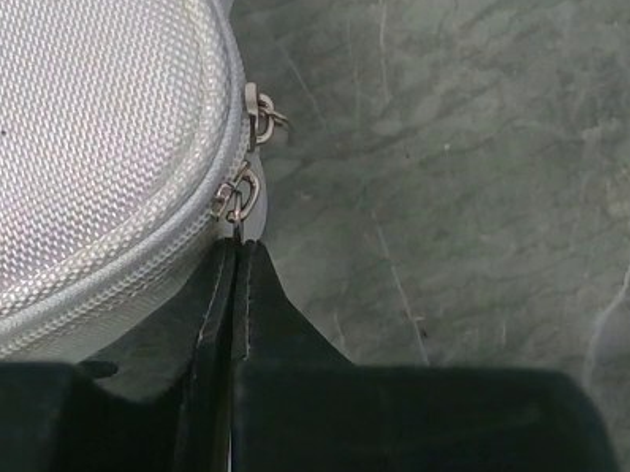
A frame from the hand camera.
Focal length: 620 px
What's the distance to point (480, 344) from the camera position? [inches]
roughly 7.9 in

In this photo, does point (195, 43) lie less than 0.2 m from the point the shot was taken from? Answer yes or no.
yes

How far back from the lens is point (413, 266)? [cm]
roughly 20.4 cm

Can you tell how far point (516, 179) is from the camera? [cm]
roughly 20.6 cm

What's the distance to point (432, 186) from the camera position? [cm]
roughly 20.7 cm

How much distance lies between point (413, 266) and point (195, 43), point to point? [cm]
roughly 11.3 cm

